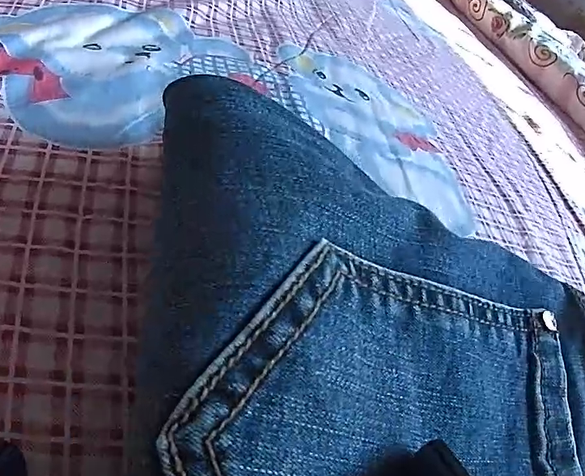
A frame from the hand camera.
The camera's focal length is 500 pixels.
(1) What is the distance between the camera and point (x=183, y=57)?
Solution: Roughly 26.0 centimeters.
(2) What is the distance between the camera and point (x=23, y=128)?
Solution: Roughly 17.2 centimeters.
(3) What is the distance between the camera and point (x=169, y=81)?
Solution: Roughly 23.6 centimeters.
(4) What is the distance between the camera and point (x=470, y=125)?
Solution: Roughly 40.9 centimeters.
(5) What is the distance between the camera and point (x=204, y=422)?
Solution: Roughly 8.3 centimeters.
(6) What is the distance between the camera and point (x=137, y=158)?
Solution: Roughly 18.7 centimeters.
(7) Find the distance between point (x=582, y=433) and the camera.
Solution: Roughly 14.2 centimeters.
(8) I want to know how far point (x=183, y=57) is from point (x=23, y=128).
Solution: Roughly 11.3 centimeters.
